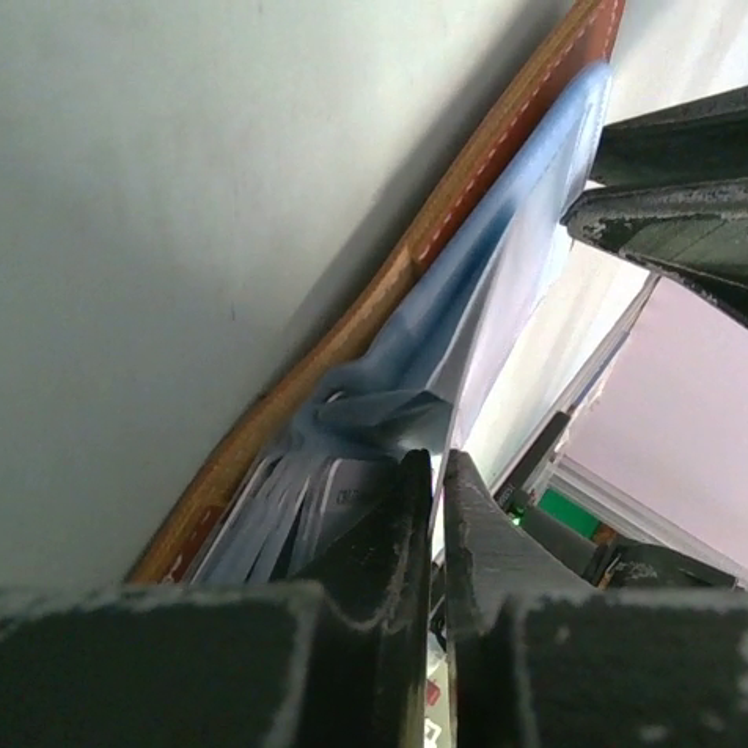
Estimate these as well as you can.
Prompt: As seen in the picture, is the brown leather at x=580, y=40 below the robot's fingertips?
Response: no

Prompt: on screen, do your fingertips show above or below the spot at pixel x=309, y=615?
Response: above

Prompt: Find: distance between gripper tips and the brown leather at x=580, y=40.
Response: ~8.7 cm

